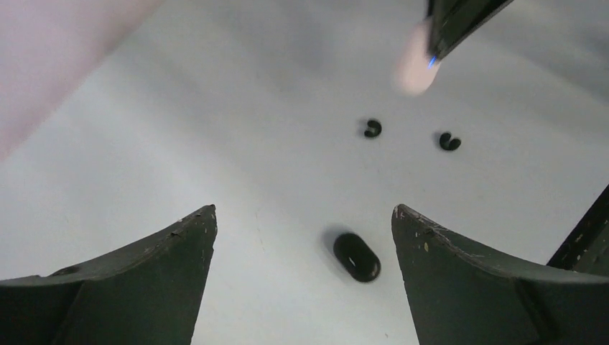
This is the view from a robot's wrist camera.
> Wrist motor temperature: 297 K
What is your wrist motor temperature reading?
297 K
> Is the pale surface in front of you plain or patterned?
Plain, with no pattern.
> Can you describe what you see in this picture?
I see my two dark gripper fingers over a pale, plain surface with a rounded black object and two small curved black pieces on it, and a blurry dark and pinkish shape at the top right.
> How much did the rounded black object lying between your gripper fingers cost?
I can't tell its price from a photo.
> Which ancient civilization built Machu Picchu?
The Inca
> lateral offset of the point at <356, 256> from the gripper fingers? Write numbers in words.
right by six centimetres
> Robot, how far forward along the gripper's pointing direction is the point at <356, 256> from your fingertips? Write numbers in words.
eight centimetres
